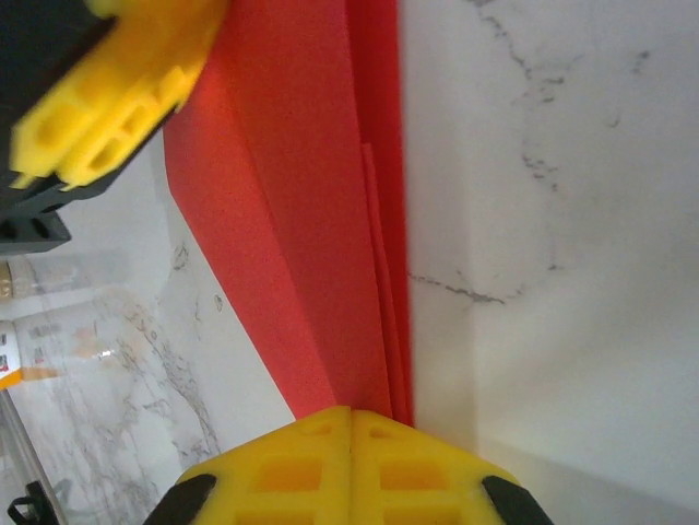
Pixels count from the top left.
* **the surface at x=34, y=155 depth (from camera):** 8 centimeters
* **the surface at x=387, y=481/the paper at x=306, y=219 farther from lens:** The paper at x=306, y=219
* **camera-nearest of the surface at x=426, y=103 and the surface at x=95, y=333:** The surface at x=426, y=103
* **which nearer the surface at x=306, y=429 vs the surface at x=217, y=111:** The surface at x=306, y=429
